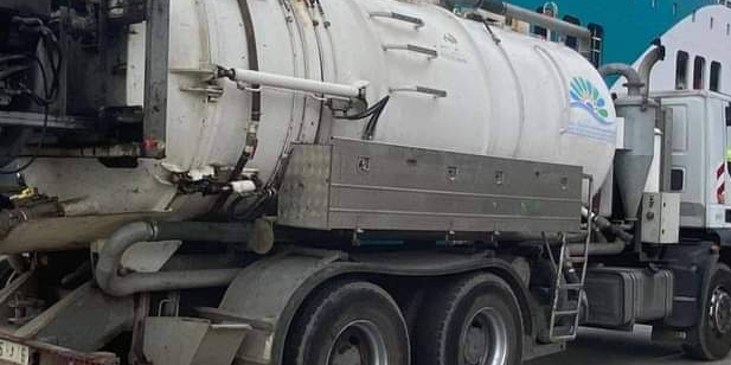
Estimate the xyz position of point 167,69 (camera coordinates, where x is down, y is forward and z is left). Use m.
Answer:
(-0.59, 5.06, 1.03)

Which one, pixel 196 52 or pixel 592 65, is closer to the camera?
pixel 196 52

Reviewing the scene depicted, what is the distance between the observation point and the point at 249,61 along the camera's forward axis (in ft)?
18.0

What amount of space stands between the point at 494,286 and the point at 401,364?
1142 millimetres

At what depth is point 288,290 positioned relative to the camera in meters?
5.39

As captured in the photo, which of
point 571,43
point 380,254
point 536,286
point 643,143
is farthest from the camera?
point 571,43

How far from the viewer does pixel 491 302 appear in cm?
689

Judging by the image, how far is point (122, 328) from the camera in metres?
5.45

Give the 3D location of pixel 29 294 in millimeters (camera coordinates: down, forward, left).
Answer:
(704, 6143, 2118)

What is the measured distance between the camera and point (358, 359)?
591 cm

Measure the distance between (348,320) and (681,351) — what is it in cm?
553

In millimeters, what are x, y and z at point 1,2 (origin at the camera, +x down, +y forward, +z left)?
(-882, 4754, 1788)

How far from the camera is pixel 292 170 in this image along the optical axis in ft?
18.7

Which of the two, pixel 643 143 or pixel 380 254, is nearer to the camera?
pixel 380 254

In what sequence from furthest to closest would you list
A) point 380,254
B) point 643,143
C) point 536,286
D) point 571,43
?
point 571,43, point 643,143, point 536,286, point 380,254

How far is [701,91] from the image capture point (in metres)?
9.95

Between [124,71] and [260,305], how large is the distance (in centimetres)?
146

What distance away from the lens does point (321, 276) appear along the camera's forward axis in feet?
18.2

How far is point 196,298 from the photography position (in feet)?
18.9

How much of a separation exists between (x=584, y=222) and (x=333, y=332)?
3.56 metres

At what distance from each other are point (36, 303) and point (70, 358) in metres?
1.25

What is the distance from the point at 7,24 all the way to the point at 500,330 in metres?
3.96

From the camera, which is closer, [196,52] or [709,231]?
[196,52]
